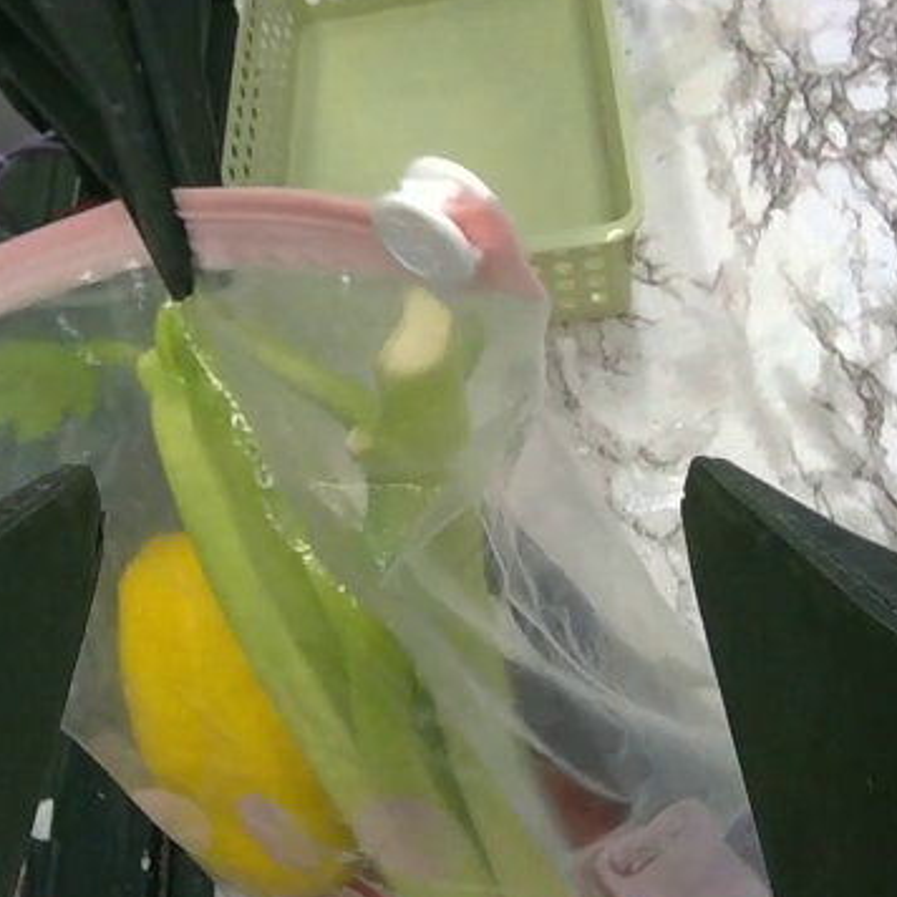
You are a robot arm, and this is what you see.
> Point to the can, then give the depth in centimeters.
I can't see the can here.
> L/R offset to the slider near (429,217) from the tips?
right 0.6cm
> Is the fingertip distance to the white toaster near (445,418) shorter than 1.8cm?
I don't see any white toaster in this image.
